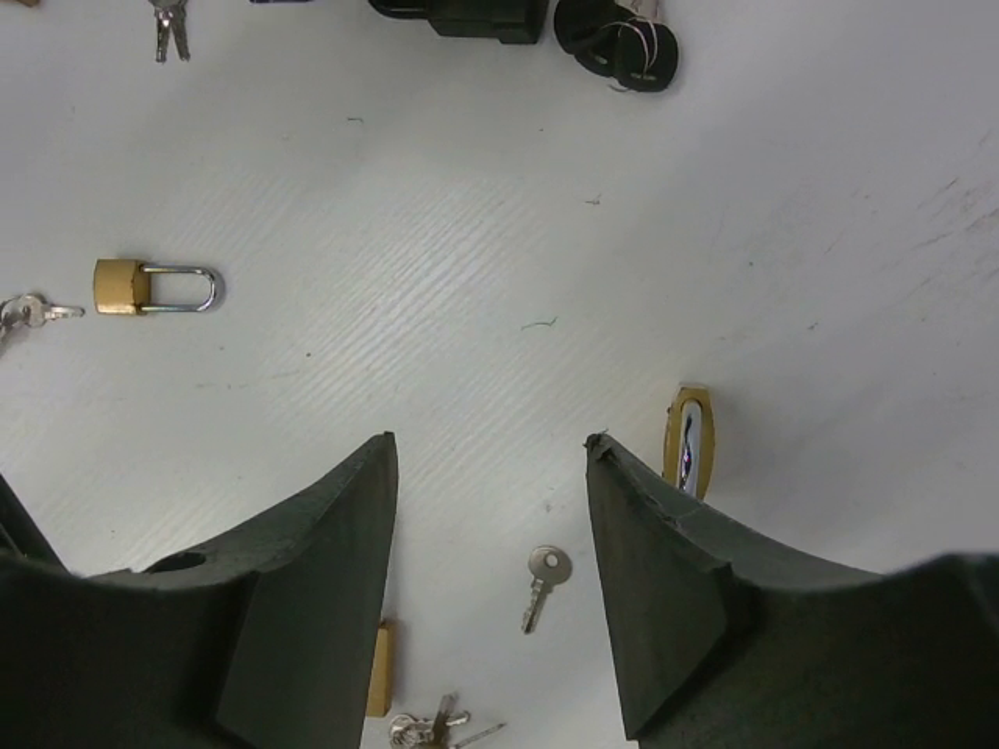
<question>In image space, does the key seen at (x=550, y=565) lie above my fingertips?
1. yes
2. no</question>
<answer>2</answer>
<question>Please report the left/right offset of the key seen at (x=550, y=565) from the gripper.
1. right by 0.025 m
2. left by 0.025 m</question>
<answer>1</answer>
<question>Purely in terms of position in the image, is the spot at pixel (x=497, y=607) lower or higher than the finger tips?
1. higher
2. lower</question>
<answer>2</answer>
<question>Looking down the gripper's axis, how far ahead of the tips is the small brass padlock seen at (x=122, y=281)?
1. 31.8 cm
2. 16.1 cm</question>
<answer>2</answer>
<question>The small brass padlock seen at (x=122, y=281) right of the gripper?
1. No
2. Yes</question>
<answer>1</answer>
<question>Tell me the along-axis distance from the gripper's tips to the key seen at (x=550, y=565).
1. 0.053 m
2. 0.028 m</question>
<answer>2</answer>
